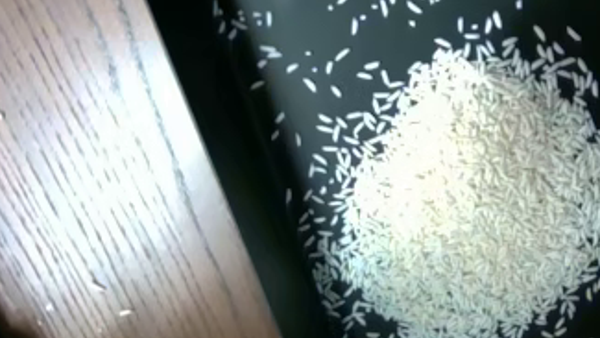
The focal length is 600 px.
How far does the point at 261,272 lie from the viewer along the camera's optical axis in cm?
26.2

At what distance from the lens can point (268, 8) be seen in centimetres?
24.5

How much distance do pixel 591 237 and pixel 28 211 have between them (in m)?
0.256

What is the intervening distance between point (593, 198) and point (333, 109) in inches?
4.66

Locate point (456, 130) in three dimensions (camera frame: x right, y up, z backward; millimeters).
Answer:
(65, 16, -245)

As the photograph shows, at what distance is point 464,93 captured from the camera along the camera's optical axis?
24.1 centimetres

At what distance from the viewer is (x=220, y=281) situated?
0.290 meters

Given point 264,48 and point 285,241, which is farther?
point 285,241

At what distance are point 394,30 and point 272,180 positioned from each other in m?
0.081

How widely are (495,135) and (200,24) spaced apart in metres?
0.126

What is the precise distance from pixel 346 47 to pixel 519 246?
115 millimetres

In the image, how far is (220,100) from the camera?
25.2 centimetres

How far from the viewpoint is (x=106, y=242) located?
0.293m

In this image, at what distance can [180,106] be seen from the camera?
266 millimetres

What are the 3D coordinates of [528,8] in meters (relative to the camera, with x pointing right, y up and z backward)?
(0.088, 0.062, -0.227)

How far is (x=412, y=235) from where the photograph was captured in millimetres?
263

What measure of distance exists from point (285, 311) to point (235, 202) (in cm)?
5.6

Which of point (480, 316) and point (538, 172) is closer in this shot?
point (538, 172)

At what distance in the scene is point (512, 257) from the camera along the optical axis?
25.8 centimetres

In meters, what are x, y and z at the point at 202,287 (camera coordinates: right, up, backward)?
(-0.046, -0.057, -0.293)
